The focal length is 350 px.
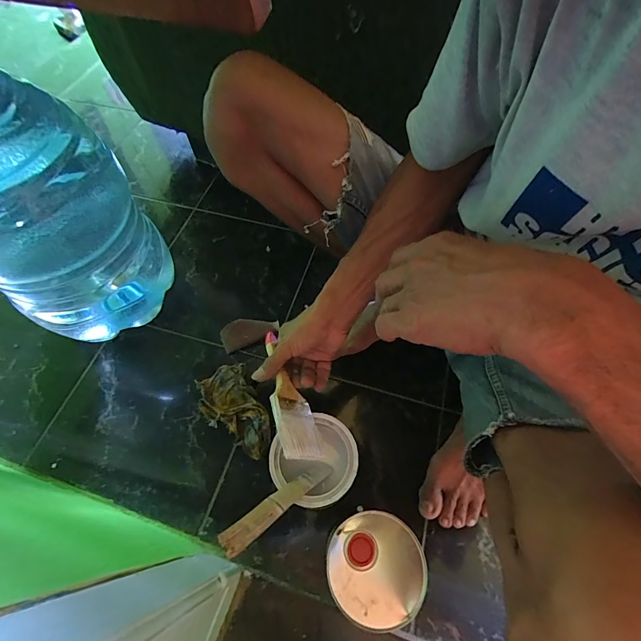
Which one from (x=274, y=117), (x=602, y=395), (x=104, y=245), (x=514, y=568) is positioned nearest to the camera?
(x=602, y=395)

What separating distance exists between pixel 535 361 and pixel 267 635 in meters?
0.472

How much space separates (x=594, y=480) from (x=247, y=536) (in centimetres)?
26.5

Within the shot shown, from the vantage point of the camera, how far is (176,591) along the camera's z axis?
0.298m

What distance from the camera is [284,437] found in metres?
0.377

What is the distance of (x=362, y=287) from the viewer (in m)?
0.409

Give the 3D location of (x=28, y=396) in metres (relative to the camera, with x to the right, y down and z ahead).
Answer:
(-0.495, 0.128, 0.593)

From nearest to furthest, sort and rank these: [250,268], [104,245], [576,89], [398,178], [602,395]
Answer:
[602,395]
[576,89]
[398,178]
[104,245]
[250,268]

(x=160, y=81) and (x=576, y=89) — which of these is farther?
(x=160, y=81)

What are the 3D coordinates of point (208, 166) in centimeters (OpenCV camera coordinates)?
(-29.1, -39.9, 91.0)

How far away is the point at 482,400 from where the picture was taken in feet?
1.148

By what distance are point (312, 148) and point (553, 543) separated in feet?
1.254

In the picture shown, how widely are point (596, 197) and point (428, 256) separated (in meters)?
0.099

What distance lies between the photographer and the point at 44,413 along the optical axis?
22.71 inches

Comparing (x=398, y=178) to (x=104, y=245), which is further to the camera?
(x=104, y=245)

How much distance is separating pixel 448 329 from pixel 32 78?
5.621ft

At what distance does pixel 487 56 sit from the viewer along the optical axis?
0.234 metres

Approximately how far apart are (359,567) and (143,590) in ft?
0.653

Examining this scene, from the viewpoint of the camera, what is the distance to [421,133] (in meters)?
0.322

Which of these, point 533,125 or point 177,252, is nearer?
point 533,125

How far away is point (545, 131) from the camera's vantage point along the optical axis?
0.705 ft

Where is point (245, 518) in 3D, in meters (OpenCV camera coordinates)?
(-0.069, 0.183, 0.324)

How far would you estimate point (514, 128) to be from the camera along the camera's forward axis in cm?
23.5
